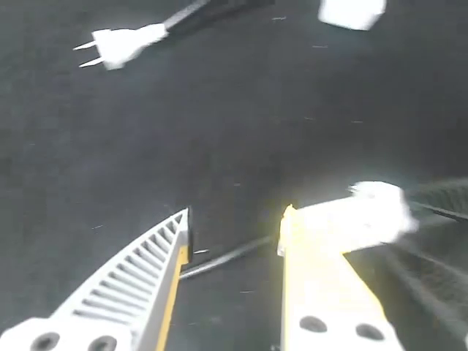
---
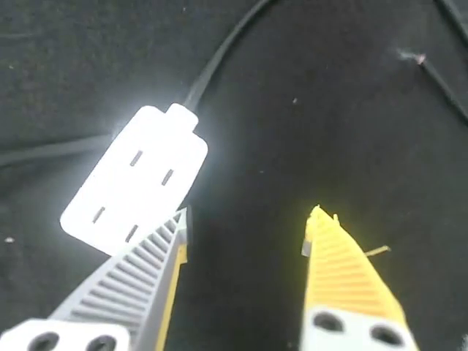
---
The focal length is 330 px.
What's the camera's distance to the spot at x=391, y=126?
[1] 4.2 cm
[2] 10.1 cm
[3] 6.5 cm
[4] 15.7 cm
4

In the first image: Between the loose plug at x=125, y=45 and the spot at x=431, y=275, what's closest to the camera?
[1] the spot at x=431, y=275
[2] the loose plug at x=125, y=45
1

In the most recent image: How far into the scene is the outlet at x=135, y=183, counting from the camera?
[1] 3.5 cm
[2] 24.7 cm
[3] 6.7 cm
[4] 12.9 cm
4

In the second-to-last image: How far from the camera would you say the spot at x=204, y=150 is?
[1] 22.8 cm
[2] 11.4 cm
1

